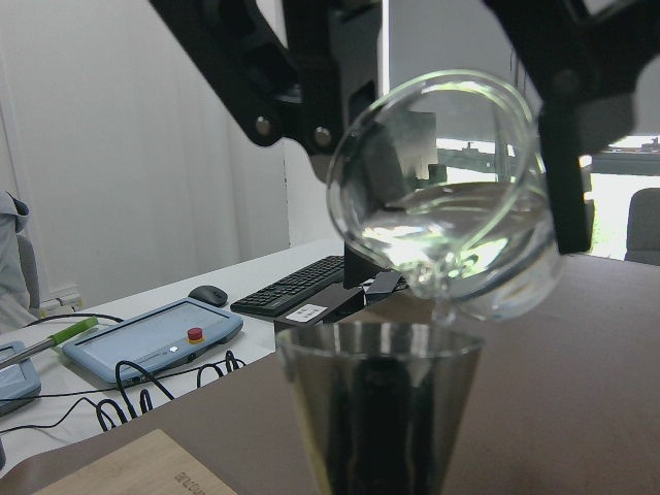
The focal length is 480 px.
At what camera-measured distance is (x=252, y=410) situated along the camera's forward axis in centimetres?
59.2

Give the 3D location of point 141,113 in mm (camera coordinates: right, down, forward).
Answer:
(-982, -708, 2492)

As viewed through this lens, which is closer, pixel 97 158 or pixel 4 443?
pixel 4 443

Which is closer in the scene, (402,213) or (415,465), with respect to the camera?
(415,465)

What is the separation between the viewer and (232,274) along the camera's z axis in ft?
4.632

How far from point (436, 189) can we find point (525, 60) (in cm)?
4.0

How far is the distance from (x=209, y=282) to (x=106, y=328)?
380 millimetres

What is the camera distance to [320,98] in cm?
13.3

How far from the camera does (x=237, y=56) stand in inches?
5.55

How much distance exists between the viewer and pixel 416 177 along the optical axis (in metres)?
0.137

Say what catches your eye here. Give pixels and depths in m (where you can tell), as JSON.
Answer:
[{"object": "clear glass cup", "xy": [454, 206]}, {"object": "grey metal jigger", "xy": [382, 413], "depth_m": 0.109}]

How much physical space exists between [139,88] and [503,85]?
2.666 metres

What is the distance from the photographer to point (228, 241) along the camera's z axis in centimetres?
264.0

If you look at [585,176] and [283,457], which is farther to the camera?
[283,457]

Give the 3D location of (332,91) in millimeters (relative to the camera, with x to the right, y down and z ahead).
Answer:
(1, -44, 132)

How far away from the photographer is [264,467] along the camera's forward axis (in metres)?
0.495

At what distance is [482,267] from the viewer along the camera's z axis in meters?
0.140

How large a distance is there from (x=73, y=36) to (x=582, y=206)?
2607mm
